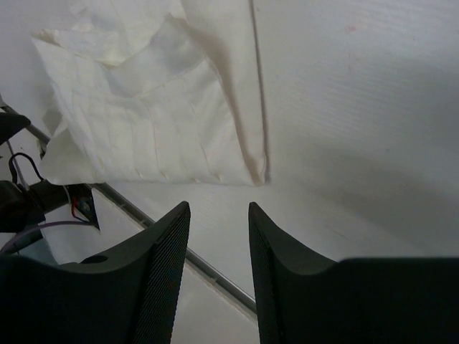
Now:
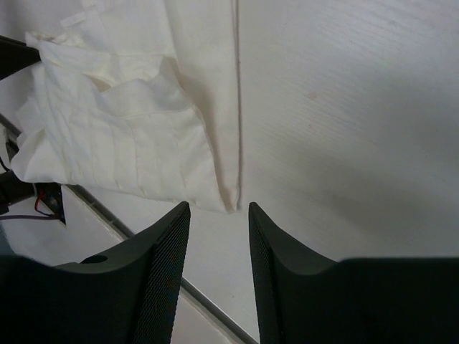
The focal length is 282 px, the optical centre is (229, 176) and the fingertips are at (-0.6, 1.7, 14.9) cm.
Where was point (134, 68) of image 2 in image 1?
[142, 38]
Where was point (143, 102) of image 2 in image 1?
[155, 71]
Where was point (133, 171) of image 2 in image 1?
[153, 155]
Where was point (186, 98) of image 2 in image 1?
[197, 47]
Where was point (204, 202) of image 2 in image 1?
[228, 175]
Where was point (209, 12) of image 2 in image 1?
out of view
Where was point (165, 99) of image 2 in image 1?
[175, 53]
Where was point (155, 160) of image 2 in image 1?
[174, 137]
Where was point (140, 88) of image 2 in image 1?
[150, 56]
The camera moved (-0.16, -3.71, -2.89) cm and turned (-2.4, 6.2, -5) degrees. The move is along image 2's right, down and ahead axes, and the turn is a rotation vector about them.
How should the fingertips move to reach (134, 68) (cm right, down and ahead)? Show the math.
Same point in image 1: (142, 38)
Lens distortion: small
With the camera's turn undone = (142, 38) rotated by (2.4, -6.2, 5) degrees = (119, 8)
Shift in y = 8 - 68 = -60 px
Pixels from centre = 8 - 176 = -168 px
Depth = (focal length * move down - pixels from centre * move ahead) / shift = (282 * (-3.71) - (-168) * (-2.89)) / (-60) = (-1046.22 - 485.52) / (-60) = -1531.74 / (-60) = 25.5 cm
Right of the camera: about -8.7 cm
Down from the camera: about -9.8 cm
Offset = (right, down, depth) - fingertips = (-8.7, -9.8, 25.5) - (-0.6, 1.7, 14.9) = (-8.1, -11.5, 10.6) cm
Between the fingers? no
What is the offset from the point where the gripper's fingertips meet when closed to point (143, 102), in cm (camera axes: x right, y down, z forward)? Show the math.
Same point in image 1: (155, 71)
Lens distortion: small
With the camera's turn undone = (155, 71) rotated by (2.4, -6.2, 5) degrees = (130, 46)
Shift in y = 46 - 102 = -56 px
Pixels from centre = 46 - 176 = -130 px
Depth = (focal length * move down - pixels from centre * move ahead) / shift = (282 * (-3.71) - (-130) * (-2.89)) / (-56) = (-1046.22 - 375.7) / (-56) = -1421.92 / (-56) = 25.4 cm
Right of the camera = (x - centre x) * depth / focal length = (143 - 229) * 25.4 / 282 = -7.7 cm
Down from the camera = (y - centre y) * depth / focal length = (102 - 176) * 25.4 / 282 = -6.7 cm
Offset = (right, down, depth) - fingertips = (-7.7, -6.7, 25.4) - (-0.6, 1.7, 14.9) = (-7.1, -8.4, 10.5) cm
Between the fingers? no
